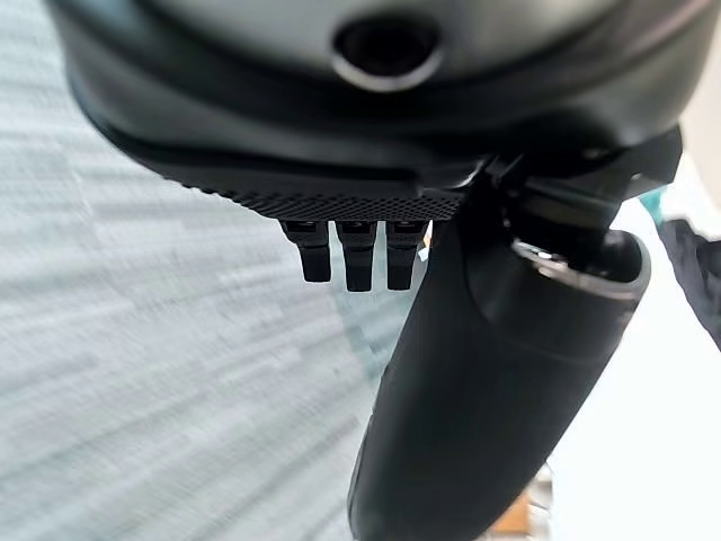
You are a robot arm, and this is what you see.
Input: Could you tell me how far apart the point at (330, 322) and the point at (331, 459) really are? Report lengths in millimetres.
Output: Best guess: 300 millimetres.
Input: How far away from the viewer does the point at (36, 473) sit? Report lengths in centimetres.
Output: I'd say 42.4 centimetres.
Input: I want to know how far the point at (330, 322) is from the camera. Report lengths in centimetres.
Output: I'd say 84.5 centimetres.
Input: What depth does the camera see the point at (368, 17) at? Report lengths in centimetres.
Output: Close to 4.2 centimetres.
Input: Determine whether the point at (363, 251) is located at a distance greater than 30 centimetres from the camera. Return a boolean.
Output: False
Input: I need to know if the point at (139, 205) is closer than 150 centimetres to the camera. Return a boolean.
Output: True
